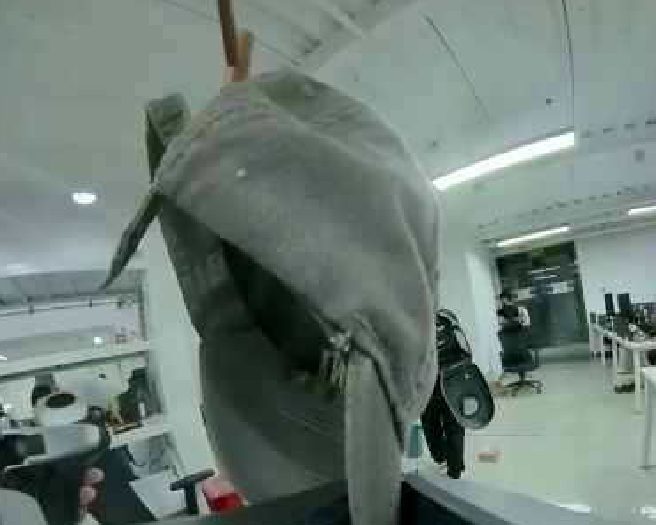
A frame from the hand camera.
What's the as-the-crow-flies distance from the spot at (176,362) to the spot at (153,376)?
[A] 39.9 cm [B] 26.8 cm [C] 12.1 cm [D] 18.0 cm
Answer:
[D]
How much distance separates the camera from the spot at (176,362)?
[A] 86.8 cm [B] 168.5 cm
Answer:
[B]
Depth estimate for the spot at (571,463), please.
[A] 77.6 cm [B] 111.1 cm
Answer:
[B]
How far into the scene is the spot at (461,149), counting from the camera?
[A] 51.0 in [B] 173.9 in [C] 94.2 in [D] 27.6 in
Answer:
[C]
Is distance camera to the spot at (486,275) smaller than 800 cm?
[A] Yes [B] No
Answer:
[A]
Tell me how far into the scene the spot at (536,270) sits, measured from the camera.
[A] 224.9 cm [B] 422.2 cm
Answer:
[B]
